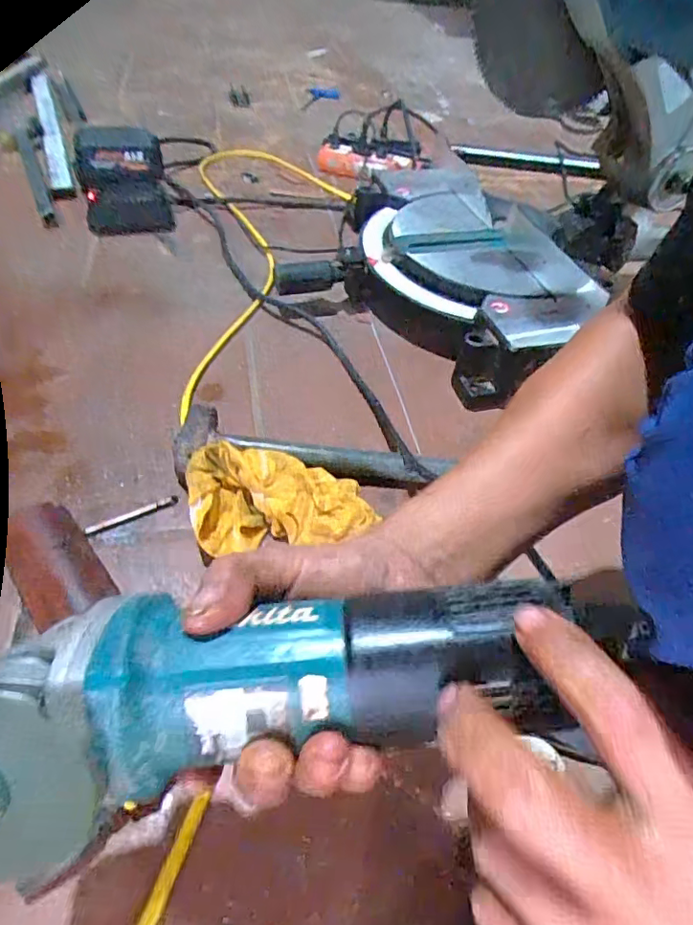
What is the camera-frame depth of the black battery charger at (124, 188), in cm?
79.8
